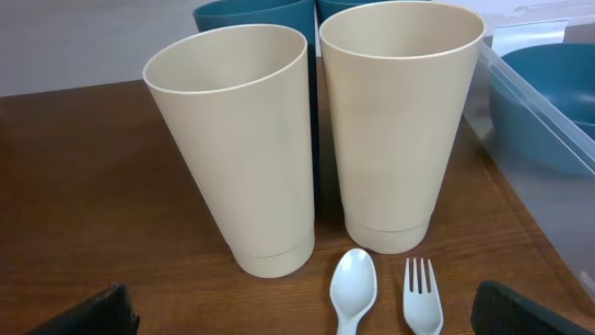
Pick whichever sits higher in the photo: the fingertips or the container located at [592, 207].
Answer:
the container located at [592, 207]
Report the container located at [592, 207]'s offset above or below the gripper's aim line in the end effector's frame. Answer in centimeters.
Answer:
down: 3.3
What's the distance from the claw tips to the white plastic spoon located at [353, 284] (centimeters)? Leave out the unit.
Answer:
17.1
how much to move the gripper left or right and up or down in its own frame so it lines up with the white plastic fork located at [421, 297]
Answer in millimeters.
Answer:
right: 80, down: 113
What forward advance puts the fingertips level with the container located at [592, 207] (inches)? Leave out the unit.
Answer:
4.1
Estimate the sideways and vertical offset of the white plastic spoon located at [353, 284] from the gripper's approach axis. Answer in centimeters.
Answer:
right: 3.4, down: 11.1
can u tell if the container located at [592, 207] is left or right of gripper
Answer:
right
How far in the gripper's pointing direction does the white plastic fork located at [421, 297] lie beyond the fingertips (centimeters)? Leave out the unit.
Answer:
11.4
